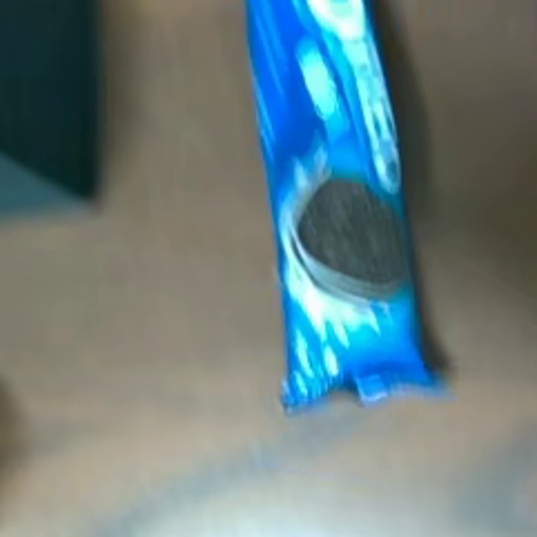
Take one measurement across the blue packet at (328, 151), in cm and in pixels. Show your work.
Physical size ≈ 4.5 cm
Endpoints: (266, 159), (396, 144)
Size in pixels = sqrt((396 - 266)^2 + (159 - 144)^2) = 131 px
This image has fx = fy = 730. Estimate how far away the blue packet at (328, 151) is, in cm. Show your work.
Depth = focal length * physical size / size in pixels = 730 * 4.5 / 131 = 25.1 cm
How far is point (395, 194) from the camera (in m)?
0.233
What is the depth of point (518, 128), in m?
0.260
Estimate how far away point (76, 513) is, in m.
0.283
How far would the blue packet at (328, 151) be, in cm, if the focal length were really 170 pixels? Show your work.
Depth = focal length * physical size / size in pixels = 170 * 4.5 / 131 = 5.8 cm
